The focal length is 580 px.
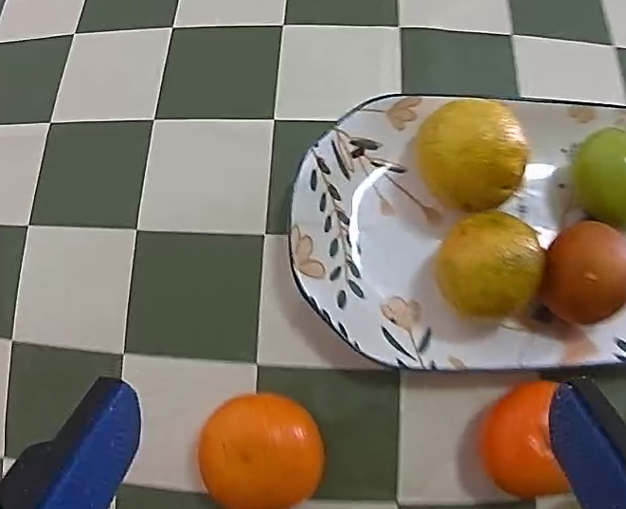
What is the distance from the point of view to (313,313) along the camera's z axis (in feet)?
1.067

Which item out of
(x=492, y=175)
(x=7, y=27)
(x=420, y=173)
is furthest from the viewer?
(x=7, y=27)

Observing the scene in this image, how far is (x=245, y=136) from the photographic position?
35.6 centimetres

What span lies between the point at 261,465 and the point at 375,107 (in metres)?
0.205

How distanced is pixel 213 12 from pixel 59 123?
13.4cm

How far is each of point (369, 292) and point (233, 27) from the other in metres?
0.207

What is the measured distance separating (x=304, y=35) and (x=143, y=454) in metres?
0.285

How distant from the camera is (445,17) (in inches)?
14.63

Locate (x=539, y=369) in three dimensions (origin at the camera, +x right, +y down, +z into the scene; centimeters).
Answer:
(11.7, 6.1, 28.3)

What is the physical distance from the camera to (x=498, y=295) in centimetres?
26.7

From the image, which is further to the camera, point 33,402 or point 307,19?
point 307,19

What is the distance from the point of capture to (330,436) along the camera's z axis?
306 millimetres

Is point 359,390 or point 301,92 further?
point 301,92

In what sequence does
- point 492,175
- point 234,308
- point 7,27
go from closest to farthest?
point 492,175
point 234,308
point 7,27

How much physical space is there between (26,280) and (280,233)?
0.167 metres

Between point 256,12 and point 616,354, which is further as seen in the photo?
point 256,12

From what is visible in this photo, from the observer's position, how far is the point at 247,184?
347 millimetres

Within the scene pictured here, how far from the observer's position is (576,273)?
26.6 centimetres

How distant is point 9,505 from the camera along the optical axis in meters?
0.076

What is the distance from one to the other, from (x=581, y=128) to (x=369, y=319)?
176mm

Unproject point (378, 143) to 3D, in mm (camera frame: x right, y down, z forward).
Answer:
(38, -65, 334)

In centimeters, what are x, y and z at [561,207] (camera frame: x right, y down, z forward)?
(14.8, -2.7, 32.4)

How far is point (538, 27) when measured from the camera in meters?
0.367
